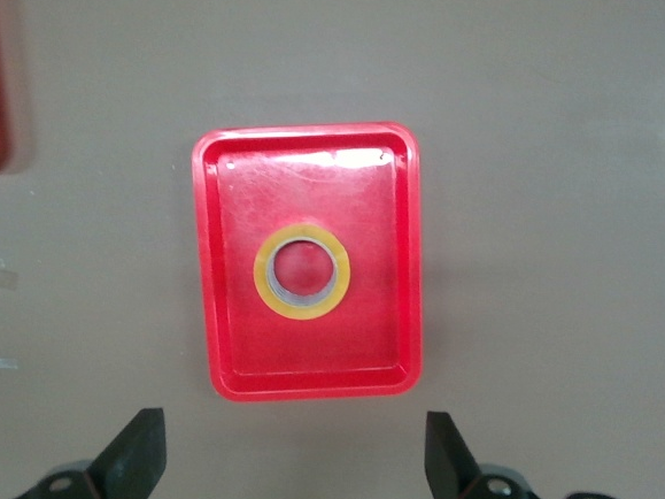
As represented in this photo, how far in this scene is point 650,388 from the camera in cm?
59.4

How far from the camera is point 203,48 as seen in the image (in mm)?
530

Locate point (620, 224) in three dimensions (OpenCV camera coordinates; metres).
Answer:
(0.368, -0.031, 0.567)

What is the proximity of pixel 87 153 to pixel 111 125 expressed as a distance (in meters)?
0.046

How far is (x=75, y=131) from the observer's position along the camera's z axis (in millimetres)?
538

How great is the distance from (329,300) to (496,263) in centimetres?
22.4

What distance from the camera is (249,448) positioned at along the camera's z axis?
59.1cm

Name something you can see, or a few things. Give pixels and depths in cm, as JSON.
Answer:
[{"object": "red plastic rectangular tray", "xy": [217, 270], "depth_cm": 54.4}]

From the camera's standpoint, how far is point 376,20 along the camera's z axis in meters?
0.531

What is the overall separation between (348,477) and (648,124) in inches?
23.54

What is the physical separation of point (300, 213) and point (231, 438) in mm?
316

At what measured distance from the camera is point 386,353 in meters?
0.579

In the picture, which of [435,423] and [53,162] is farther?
[53,162]

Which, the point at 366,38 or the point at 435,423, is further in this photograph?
the point at 366,38

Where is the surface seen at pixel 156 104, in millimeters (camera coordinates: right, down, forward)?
(-212, -175, 536)

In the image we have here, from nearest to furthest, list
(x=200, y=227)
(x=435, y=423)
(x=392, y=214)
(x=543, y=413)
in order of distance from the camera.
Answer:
(x=435, y=423)
(x=200, y=227)
(x=392, y=214)
(x=543, y=413)

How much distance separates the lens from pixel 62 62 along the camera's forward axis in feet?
1.732

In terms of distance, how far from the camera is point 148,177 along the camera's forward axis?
1.793 ft
